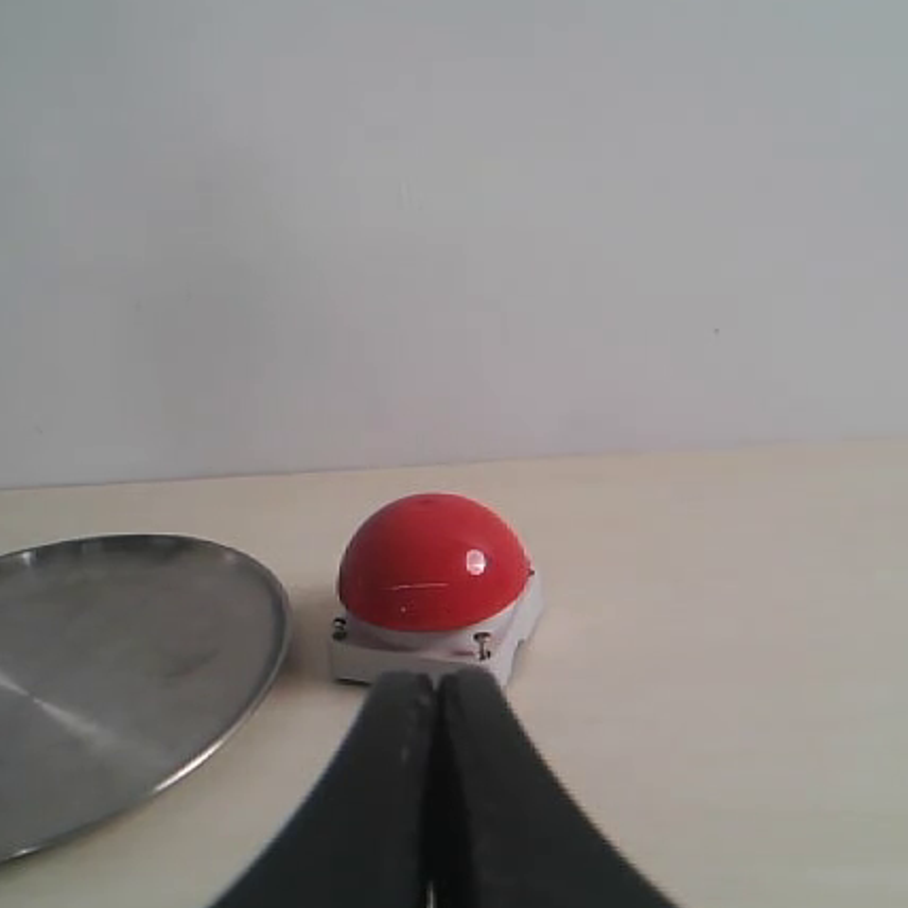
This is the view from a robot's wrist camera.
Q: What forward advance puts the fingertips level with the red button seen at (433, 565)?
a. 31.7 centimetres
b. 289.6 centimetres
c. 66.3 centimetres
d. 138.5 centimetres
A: a. 31.7 centimetres
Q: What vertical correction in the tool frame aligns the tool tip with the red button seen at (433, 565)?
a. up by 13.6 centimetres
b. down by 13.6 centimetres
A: b. down by 13.6 centimetres
